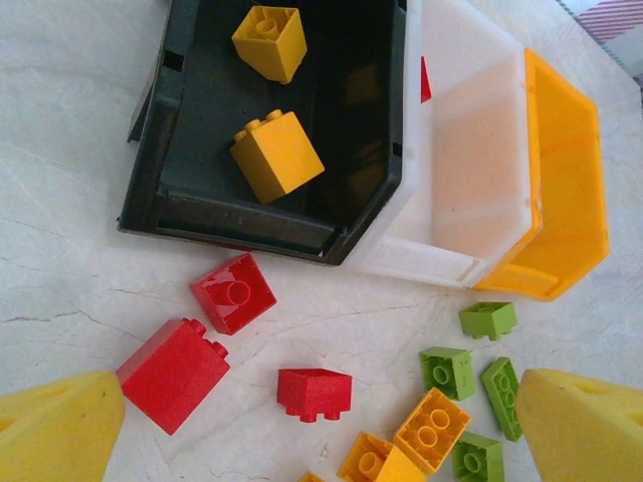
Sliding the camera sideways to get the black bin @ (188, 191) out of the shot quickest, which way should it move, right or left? right
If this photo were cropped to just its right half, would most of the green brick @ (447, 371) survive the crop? yes
